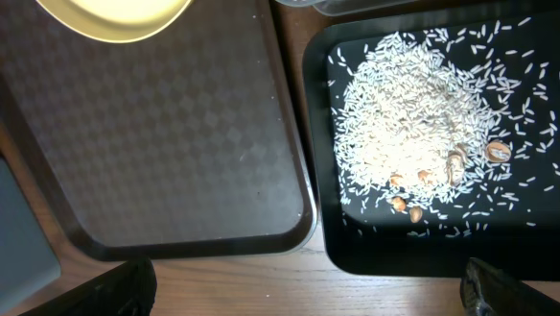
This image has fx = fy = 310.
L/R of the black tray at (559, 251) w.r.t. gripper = Right
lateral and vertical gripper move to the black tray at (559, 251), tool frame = Right: 7.8 inches, down: 3.3 inches
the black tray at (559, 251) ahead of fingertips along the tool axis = 4.8 inches
